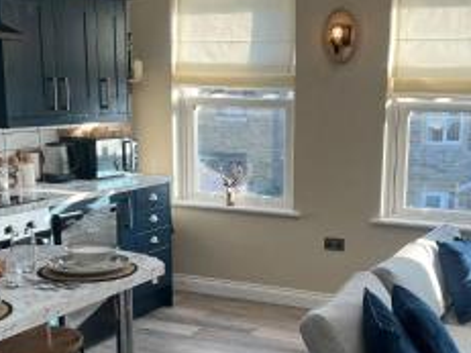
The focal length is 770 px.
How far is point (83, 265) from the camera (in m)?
2.525
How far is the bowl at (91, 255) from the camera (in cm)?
256.1
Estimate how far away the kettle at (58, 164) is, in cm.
499.6
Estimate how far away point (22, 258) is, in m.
2.613
